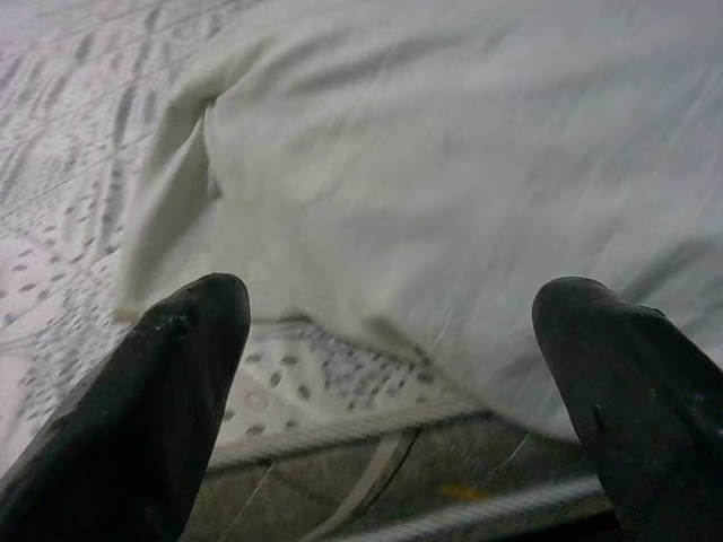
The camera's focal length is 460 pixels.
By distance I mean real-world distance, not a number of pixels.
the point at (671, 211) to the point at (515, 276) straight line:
0.055 metres
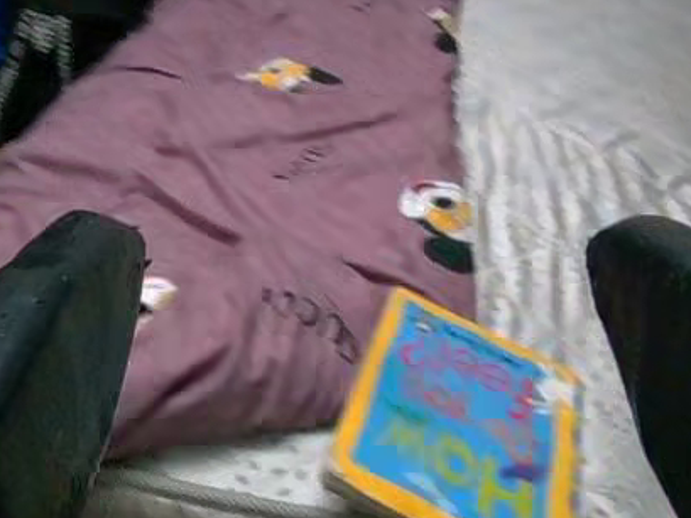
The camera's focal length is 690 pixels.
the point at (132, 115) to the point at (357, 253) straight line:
0.345 metres
